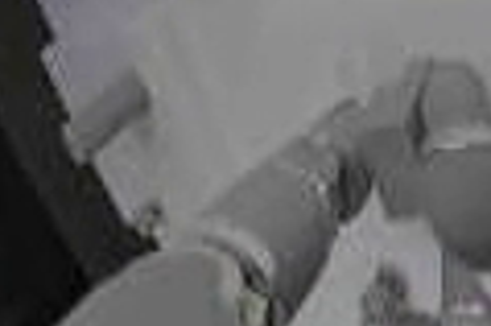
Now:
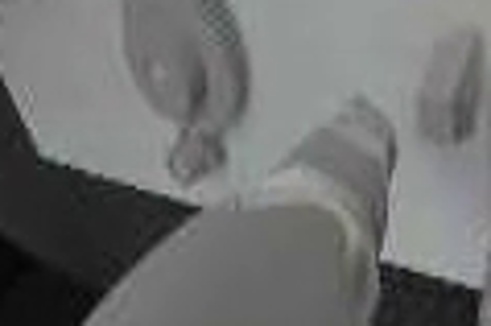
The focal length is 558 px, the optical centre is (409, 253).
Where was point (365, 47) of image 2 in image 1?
out of view
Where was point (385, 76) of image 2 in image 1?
out of view
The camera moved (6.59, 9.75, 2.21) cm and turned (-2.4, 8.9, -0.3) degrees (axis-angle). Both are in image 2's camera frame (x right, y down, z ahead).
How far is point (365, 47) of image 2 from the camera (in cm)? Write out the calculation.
In image 1: out of view, so can't triangulate
Depth ≈ 16.8 cm
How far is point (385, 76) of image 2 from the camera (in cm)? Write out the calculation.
In image 1: out of view, so can't triangulate
Depth ≈ 17.1 cm
